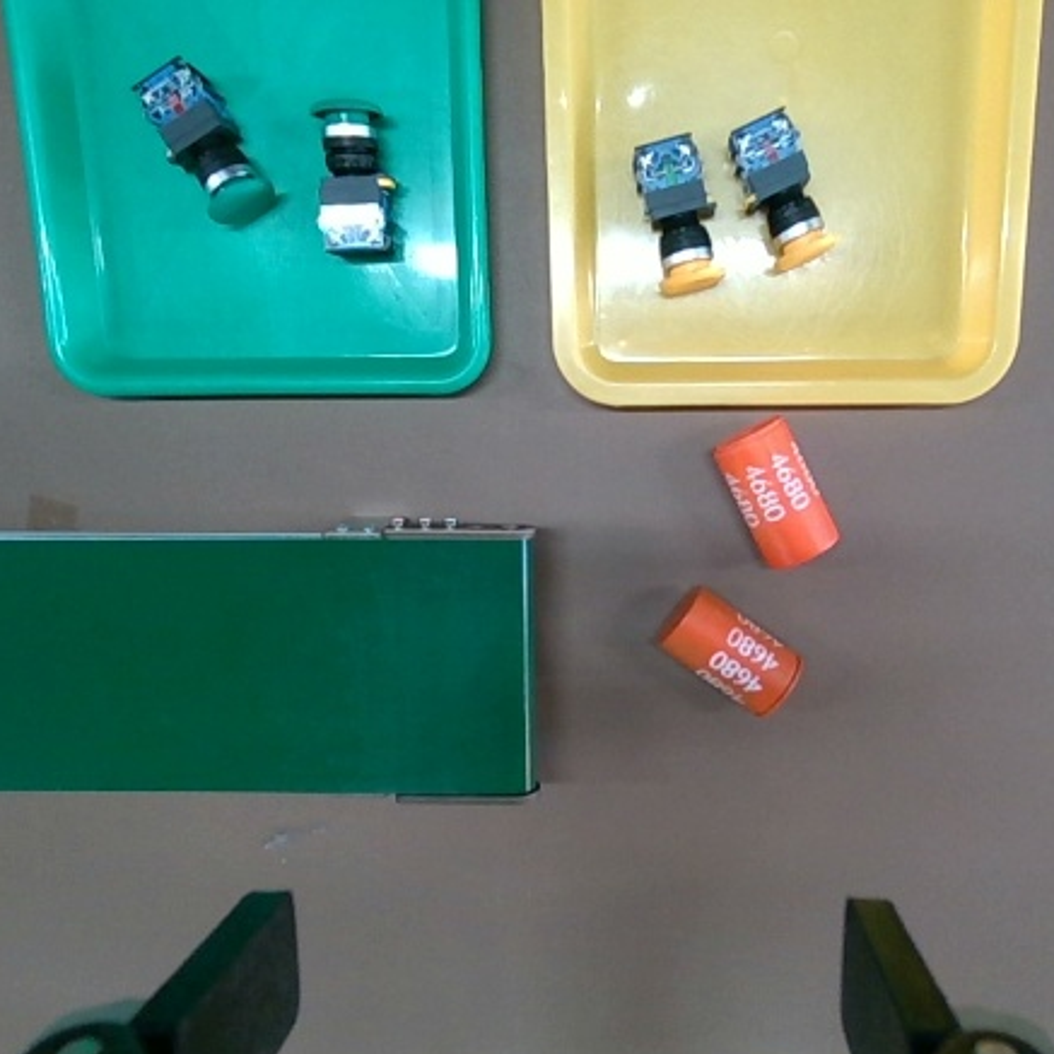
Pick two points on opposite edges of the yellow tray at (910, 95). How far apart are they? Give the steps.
True span ≈ 26.4 cm
Edges: (551, 203), (1026, 203)
Apparent span = 1026 - 551 = 475 px
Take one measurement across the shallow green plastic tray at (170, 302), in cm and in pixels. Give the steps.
True span ≈ 25.1 cm
Edges: (31, 199), (482, 195)
Apparent span = √((482 - 31)² + (199 - 195)²) = 451 px
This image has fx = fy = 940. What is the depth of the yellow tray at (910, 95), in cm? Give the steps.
Distance = focal length · true span / apparent span = 940 · 26.4 / 475 = 52.2 cm
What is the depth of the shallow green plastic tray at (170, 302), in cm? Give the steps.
Distance = focal length · true span / apparent span = 940 · 25.1 / 451 = 52.3 cm
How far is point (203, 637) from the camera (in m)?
0.518
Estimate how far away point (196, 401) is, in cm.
56.1
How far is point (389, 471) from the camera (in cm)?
57.1
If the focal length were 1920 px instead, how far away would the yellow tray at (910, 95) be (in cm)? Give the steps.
Distance = focal length · true span / apparent span = 1920 · 26.4 / 475 = 106.7 cm
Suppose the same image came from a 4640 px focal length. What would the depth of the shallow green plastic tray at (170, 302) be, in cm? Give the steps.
Distance = focal length · true span / apparent span = 4640 · 25.1 / 451 = 258.2 cm
